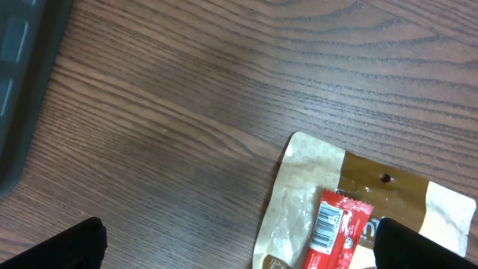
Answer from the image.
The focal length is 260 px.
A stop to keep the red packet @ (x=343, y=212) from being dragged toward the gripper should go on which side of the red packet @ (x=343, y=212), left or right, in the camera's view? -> Left
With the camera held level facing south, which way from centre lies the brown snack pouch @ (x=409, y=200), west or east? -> West
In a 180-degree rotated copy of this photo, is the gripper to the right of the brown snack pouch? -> Yes
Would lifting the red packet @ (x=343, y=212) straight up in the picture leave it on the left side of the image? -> No
